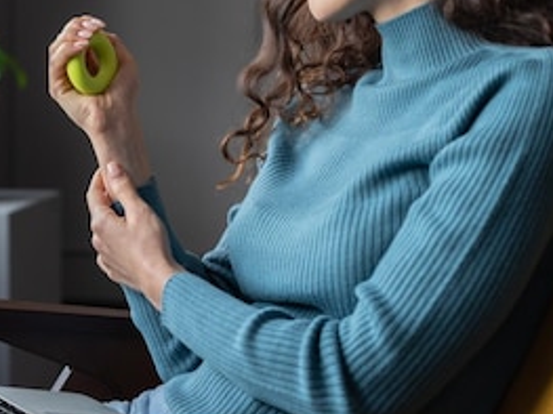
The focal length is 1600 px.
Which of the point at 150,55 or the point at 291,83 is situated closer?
the point at 291,83

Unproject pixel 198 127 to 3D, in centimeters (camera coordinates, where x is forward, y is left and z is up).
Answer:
(552, 27, 28)

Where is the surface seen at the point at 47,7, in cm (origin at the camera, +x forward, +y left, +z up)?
(555, 80, 70)

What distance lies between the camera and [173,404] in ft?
5.12

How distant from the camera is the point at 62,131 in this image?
560 centimetres

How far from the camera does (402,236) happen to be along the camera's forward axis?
1.34m

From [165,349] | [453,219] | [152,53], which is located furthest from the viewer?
[152,53]

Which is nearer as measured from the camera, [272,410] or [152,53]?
[272,410]

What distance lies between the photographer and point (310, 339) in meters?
1.33

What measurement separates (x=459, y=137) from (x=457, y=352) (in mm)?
187

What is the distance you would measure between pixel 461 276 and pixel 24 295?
2.45 m

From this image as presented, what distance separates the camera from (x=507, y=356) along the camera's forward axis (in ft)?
4.61

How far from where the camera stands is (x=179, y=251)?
64.6 inches

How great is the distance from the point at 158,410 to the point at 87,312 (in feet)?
0.65

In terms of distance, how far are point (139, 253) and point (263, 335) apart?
0.63 feet

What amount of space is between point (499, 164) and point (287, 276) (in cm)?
27

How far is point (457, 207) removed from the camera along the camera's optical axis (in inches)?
51.6

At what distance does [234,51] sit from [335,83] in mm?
3812

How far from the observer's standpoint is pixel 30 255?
3.69 m

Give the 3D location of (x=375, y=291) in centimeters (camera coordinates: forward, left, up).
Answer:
(132, -8, -7)

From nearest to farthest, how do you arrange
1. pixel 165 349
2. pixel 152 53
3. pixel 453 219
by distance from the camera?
pixel 453 219 → pixel 165 349 → pixel 152 53

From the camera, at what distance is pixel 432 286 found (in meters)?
1.30

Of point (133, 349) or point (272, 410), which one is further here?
point (133, 349)
